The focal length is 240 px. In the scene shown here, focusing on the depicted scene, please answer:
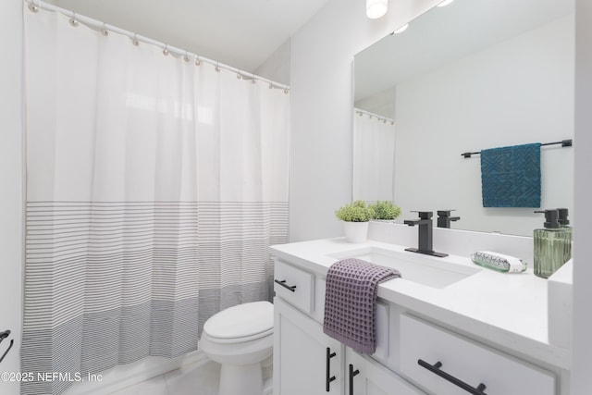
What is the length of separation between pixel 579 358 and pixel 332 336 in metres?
0.53

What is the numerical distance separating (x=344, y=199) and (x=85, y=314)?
5.11 ft

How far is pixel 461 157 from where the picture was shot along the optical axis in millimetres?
1014

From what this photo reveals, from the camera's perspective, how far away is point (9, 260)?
3.14 ft

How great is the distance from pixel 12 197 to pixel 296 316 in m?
1.24

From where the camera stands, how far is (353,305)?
0.68 meters

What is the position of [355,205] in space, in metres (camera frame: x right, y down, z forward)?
(0.31, 0.04, 1.28)

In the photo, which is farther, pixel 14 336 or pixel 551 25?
pixel 14 336

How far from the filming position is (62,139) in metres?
1.22

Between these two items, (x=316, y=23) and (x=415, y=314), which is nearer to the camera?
(x=415, y=314)

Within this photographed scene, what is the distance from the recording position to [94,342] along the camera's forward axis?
51.5 inches

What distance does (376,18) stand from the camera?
129cm

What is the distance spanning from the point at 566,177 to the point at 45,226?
210 cm

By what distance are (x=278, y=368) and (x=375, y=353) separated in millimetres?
594

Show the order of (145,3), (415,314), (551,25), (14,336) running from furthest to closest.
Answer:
(145,3) > (14,336) > (551,25) > (415,314)

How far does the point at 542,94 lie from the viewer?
2.64 ft

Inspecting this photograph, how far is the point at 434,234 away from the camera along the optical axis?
1056 mm

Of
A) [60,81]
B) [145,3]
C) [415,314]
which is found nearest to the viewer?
[415,314]

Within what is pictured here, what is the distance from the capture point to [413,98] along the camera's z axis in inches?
46.6

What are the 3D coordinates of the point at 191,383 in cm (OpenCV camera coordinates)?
(-65, 115, 150)

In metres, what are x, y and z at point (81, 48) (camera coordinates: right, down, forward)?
(-1.12, -0.78, 1.27)

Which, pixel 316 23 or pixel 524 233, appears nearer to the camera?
pixel 524 233

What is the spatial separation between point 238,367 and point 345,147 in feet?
4.52
